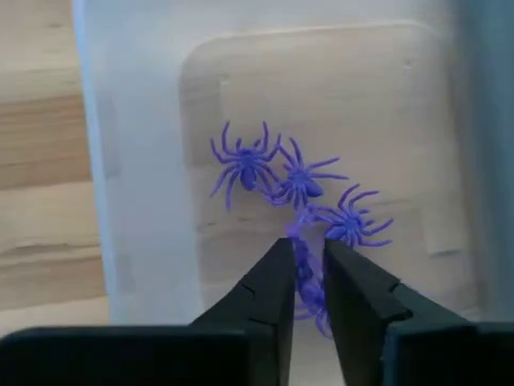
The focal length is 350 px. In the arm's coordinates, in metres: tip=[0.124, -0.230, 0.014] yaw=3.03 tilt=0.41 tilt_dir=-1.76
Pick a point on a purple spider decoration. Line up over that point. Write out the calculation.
Purple spider decoration: pixel (298, 188)
Going straight down, the gripper lands at: (305, 244)
Offset right in the image ≈ -0.002 m
Offset up in the image ≈ 0.022 m
Image right, in the arm's axes = (cos(yaw), sin(yaw)) = (cos(3.03), sin(3.03)) = (-0.994, 0.111)
Image up, in the arm's axes = (-sin(yaw), cos(yaw)) = (-0.111, -0.994)
Move = offset right × image right + offset up × image up = -0.002 × (-0.994, 0.111) + 0.022 × (-0.111, -0.994) = (0.000, -0.022) m
New position = tip + move = (0.124, -0.230) + (0.000, -0.022) = (0.124, -0.252) m
Distance to move = √(0.000² + (-0.022)²) = 0.022 m
Already lined up (within 0.02 m)? 0.022 ≥ 0.02, so no
